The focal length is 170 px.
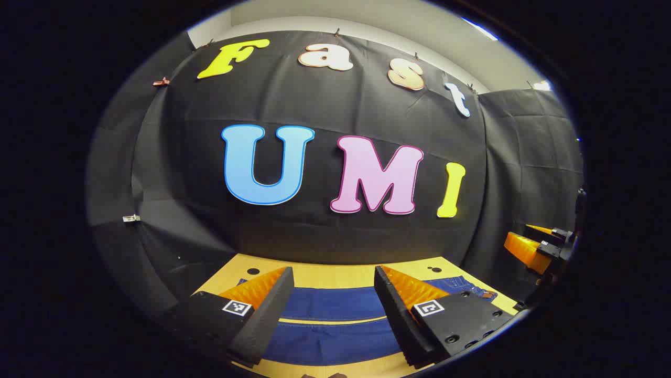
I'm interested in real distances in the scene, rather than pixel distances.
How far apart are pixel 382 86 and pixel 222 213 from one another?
87.0cm

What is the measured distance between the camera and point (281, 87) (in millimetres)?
486

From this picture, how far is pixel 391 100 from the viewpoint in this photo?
1.798ft

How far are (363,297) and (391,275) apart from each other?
19.44 inches

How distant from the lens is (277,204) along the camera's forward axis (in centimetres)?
55.9

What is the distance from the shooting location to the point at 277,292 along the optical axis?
0.10 metres

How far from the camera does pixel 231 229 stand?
58.4 cm

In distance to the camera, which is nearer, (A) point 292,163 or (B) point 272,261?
(A) point 292,163

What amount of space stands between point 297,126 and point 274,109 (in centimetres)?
11.7

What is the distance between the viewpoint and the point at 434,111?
22.45 inches

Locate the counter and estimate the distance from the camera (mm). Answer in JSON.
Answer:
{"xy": [335, 272], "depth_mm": 650}

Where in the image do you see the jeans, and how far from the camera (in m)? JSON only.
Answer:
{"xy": [335, 306], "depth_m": 0.424}

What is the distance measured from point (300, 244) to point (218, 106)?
0.72 meters

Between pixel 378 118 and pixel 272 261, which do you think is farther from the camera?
pixel 272 261

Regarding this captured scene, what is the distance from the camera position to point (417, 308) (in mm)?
62

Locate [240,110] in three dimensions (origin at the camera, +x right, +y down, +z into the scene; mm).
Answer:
(-346, -343, 474)

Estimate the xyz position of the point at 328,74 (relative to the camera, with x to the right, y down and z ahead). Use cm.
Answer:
(-2.4, -52.7, 50.5)

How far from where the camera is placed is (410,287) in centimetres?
9.5
